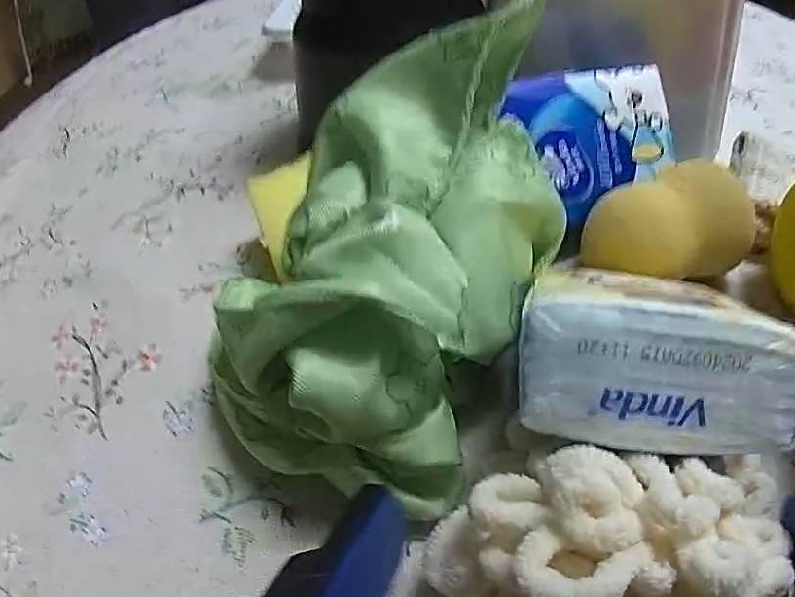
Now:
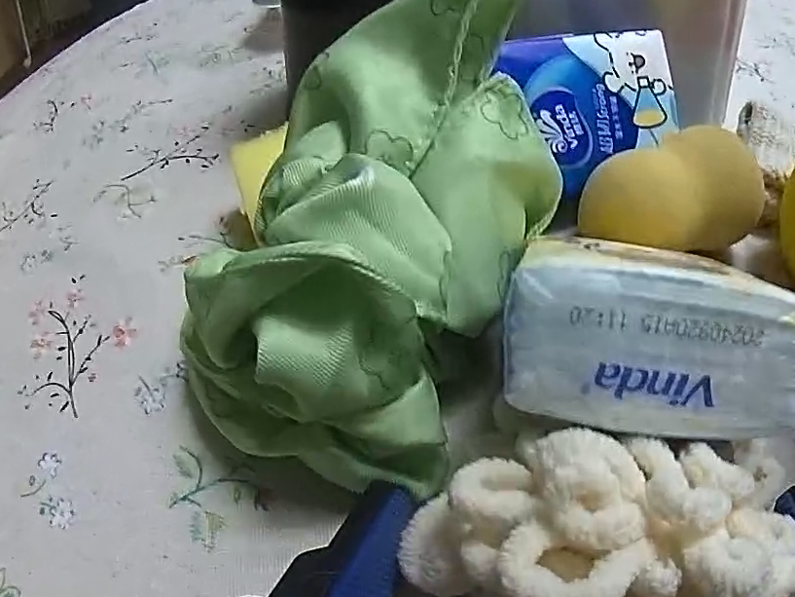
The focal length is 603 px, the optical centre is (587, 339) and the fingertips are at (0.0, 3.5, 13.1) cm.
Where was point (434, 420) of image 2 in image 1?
[452, 441]
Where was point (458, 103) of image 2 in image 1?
[471, 147]
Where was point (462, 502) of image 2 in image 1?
[481, 513]
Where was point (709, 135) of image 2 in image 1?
[703, 169]
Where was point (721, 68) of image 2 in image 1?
[715, 101]
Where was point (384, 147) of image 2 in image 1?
[403, 189]
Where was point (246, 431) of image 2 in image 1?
[277, 453]
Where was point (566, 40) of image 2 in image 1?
[568, 78]
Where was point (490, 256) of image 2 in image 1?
[502, 291]
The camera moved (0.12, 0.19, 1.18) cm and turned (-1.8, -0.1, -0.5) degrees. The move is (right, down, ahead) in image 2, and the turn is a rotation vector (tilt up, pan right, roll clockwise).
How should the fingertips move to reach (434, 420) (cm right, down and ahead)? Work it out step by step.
In image 1: (452, 441)
Lens distortion: small
Corrected for the turn = (452, 441) rotated by (1.8, 0.1, 0.5) degrees = (453, 420)
Disparity in x = 453 − 434 = 19 px
Pixels from centre = 453 − 587 = -134 px
Depth = (focal length × move right − pixels from centre × move ahead) ÷ disparity = (603 × 0.12 − (-134) × 1.18) ÷ 19 = (72.36 − (-158.12)) ÷ 19 = 230.48 ÷ 19 = 12.1 cm
Right of the camera = (x − centre x) × depth ÷ focal length = (434 − 587) × 12.1 ÷ 603 = -3.1 cm
Down from the camera = (y − centre y) × depth ÷ focal length = (420 − 339) × 12.1 ÷ 603 = 1.6 cm
Offset = (right, down, depth) − fingertips = (-3.1, 1.6, 12.1) − (0.0, 3.5, 13.1) = (-3.1, -1.9, -1.0) cm
Between the fingers? no
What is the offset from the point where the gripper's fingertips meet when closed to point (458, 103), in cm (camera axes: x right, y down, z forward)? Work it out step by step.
In image 1: (471, 147)
Lens distortion: too large to triangulate
Depth ≈ 12.7 cm
Right of the camera ≈ -2.9 cm
Down from the camera ≈ -5.3 cm
Offset = (right, down, depth) − fingertips = (-2.9, -5.3, 12.7) − (0.0, 3.5, 13.1) = (-2.9, -8.8, -0.4) cm
Between the fingers? no
